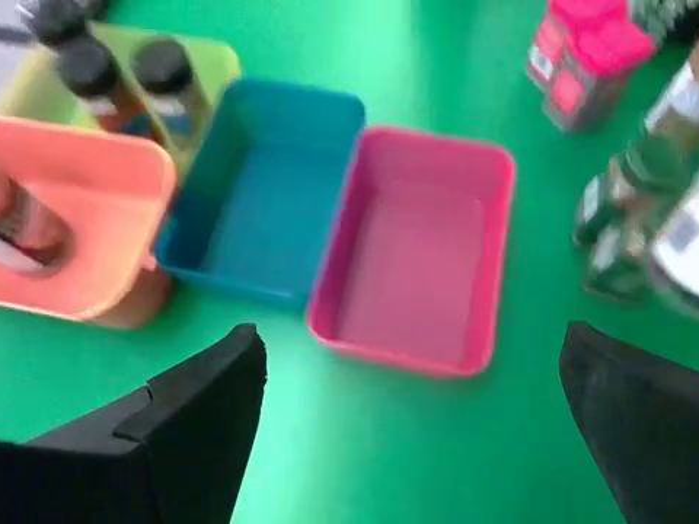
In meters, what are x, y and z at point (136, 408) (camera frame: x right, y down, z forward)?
(-0.030, 0.021, 0.068)

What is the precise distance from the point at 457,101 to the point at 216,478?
1.547 feet

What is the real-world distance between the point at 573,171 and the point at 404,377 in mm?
258

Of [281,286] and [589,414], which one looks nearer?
[589,414]

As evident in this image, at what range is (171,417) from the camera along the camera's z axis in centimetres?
6.5

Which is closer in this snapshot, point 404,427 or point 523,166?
point 404,427

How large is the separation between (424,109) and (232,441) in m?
0.45

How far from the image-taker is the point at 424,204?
0.43 metres

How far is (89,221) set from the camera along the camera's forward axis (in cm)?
43.8

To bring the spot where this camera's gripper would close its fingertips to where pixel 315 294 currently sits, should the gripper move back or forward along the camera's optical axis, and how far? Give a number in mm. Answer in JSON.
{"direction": "forward", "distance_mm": 223}

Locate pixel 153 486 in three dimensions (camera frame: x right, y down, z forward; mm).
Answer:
(-25, 29, 61)

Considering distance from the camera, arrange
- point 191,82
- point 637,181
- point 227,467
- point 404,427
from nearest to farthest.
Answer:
1. point 227,467
2. point 637,181
3. point 404,427
4. point 191,82

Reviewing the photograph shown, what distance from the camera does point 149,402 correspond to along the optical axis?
69 millimetres

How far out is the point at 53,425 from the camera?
0.37m

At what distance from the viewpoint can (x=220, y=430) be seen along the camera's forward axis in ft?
0.26

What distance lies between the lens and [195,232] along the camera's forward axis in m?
0.40

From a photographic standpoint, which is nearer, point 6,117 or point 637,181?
point 637,181

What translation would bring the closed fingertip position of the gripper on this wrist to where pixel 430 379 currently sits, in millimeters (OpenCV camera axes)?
(50, 73, 262)

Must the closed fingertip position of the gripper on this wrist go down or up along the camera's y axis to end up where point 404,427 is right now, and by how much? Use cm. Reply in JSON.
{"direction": "down", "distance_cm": 10.6}

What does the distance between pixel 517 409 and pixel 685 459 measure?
1.032ft

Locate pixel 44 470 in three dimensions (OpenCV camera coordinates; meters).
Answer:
(-0.028, 0.019, 0.044)

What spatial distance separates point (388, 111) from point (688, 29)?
32.0 centimetres

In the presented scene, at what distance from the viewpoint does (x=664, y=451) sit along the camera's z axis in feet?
0.23

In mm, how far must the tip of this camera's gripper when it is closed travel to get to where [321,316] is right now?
244

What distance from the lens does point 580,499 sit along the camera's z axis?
1.088ft

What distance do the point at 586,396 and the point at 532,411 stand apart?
296 mm

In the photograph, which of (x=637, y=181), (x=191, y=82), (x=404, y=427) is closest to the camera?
(x=637, y=181)
